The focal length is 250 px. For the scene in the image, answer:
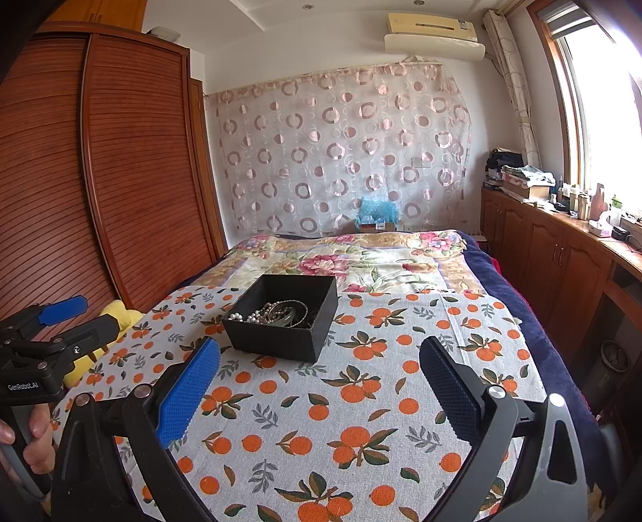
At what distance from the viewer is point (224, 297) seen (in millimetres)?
474

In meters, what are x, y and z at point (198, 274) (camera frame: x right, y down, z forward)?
(-0.661, 0.020, 1.240)

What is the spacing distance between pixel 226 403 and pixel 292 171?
2110 millimetres

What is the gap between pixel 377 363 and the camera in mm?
281

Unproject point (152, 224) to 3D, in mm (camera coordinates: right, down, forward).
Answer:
(-785, -217, 960)

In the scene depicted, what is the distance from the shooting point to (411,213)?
202.6cm

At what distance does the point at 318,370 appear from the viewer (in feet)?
0.938

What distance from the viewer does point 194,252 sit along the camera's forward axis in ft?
4.176

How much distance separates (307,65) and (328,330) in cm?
229.0

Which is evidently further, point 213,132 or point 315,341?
point 213,132

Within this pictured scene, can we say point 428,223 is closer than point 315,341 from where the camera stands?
No

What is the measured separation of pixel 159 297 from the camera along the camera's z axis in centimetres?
100.2

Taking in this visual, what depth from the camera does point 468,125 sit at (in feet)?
5.132

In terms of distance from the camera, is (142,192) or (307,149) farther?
(307,149)

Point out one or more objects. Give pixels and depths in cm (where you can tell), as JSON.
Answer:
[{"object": "black open box", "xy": [281, 317]}, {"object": "yellow plush toy", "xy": [116, 315]}, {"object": "wooden wardrobe", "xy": [101, 181]}, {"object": "orange-print cloth", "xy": [362, 402], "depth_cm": 23.4}]

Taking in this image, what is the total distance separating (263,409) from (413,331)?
0.221 metres

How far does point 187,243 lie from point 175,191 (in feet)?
0.972

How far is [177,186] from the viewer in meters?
1.111
